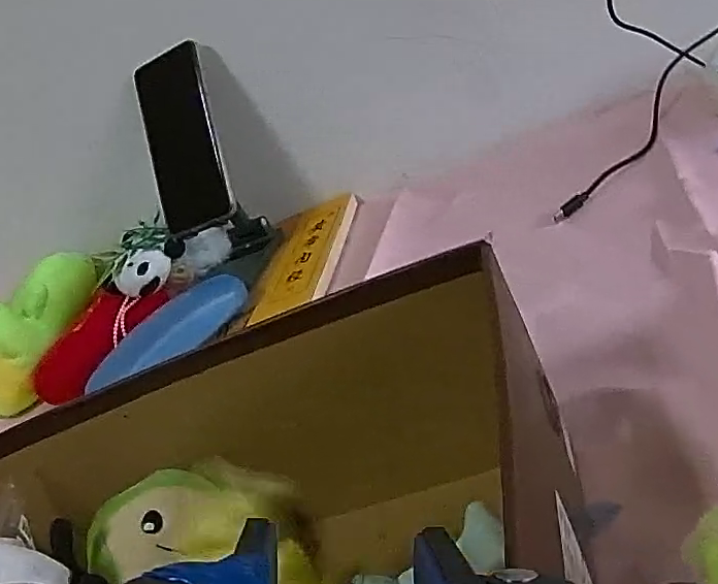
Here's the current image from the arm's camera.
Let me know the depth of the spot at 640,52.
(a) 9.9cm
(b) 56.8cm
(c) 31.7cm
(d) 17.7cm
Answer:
(b)
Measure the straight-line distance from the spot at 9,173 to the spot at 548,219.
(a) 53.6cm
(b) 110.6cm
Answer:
(a)
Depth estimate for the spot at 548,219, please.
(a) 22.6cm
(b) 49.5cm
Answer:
(b)
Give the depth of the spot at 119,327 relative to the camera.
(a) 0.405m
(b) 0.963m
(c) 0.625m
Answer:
(c)
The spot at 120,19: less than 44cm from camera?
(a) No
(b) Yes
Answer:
(a)
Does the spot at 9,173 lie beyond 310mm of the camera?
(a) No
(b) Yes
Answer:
(b)
